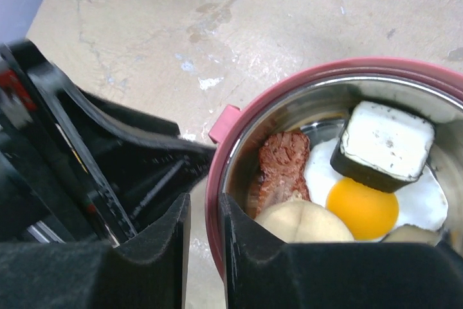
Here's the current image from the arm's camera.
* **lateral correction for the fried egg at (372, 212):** Right
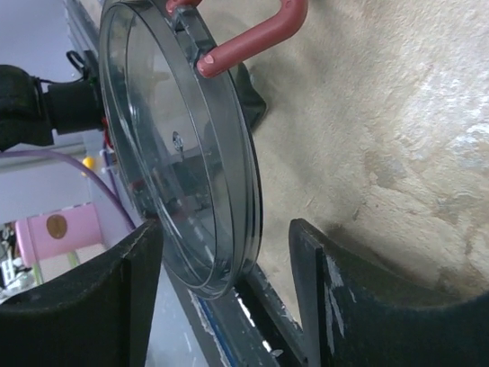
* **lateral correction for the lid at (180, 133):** Left
